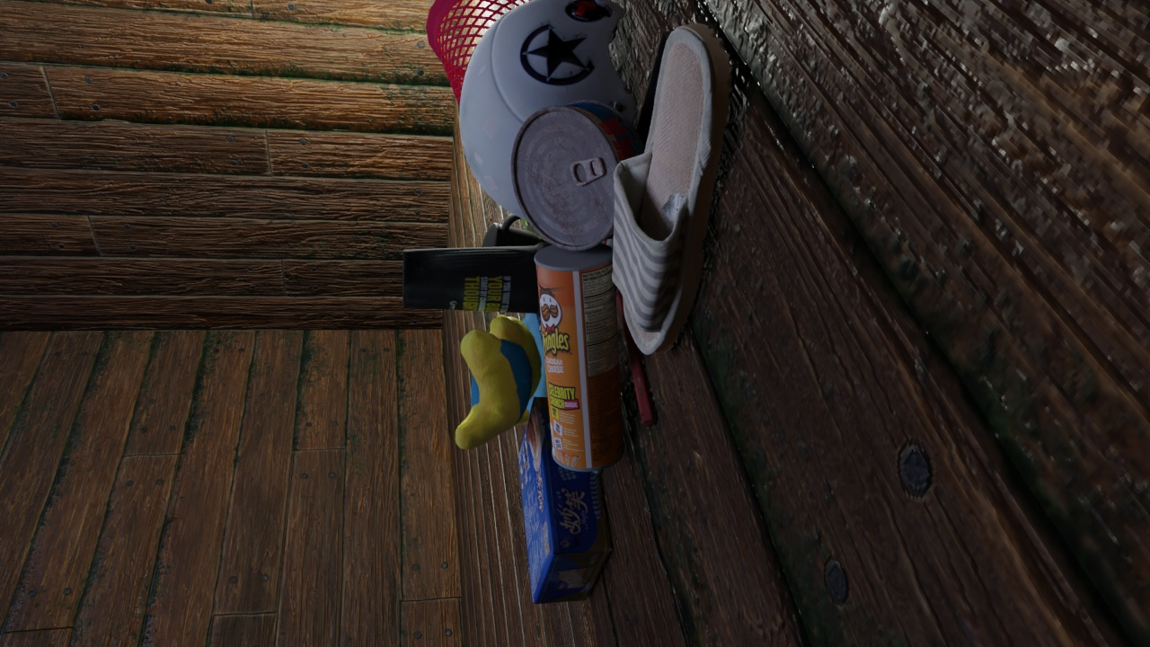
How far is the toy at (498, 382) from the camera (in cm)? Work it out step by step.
Edge pixels: (497, 315), (489, 440)
Actual size parallel to the image plane ≈ 15.6 cm
Size in pixels = sqrt((497 - 489)^2 + (440 - 315)^2) = 125 px
Focal length ≈ 820 px
Depth = focal length * actual size / size in pixels = 820 * 15.6 / 125 = 102.3 cm
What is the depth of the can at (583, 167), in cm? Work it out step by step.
Edge pixels: (577, 102), (577, 251)
Actual size parallel to the image plane ≈ 13.6 cm
Size in pixels = 251 - 102 = 149 px
Depth = focal length * actual size / size in pixels = 820 * 13.6 / 149 = 74.8 cm
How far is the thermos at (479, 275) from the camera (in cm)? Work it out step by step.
Edge pixels: (403, 276), (536, 279)
Actual size parallel to the image plane ≈ 16.6 cm
Size in pixels = sqrt((536 - 403)^2 + (279 - 276)^2) = 133 px
Depth = focal length * actual size / size in pixels = 820 * 16.6 / 133 = 102.3 cm
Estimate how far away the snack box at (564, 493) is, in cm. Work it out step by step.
Edge pixels: (542, 398), (563, 602)
Actual size parallel to the image plane ≈ 24.9 cm
Size in pixels = sqrt((563 - 542)^2 + (602 - 398)^2) = 205 px
Depth = focal length * actual size / size in pixels = 820 * 24.9 / 205 = 99.6 cm
